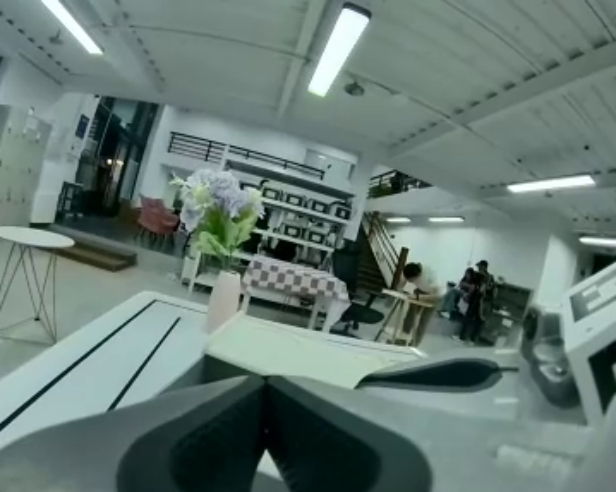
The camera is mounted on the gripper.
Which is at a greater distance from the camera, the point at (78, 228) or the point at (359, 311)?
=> the point at (78, 228)
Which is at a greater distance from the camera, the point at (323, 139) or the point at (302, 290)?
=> the point at (323, 139)
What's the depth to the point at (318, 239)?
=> 11.1 feet
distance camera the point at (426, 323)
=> 10.0 feet
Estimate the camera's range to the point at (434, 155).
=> 11.0 feet
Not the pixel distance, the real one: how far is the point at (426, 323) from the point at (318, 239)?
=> 5.6 feet
